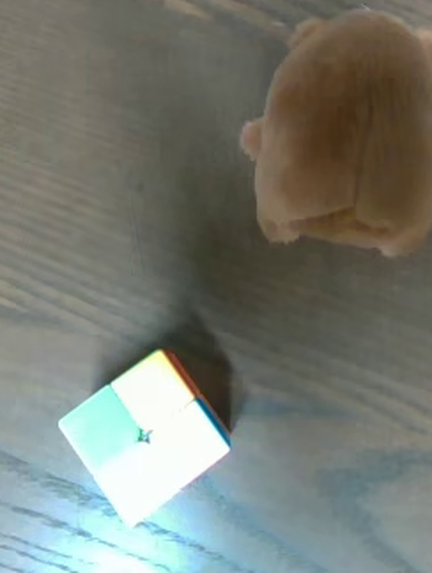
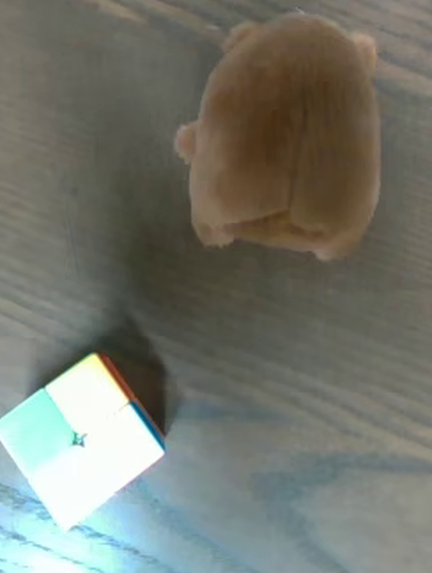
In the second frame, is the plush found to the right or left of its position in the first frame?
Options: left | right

left

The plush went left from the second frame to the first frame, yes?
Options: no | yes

no

